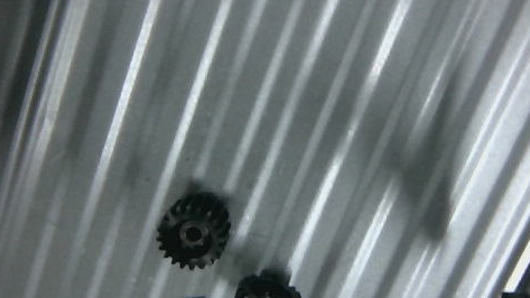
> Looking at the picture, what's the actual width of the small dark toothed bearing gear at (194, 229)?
0.021 metres
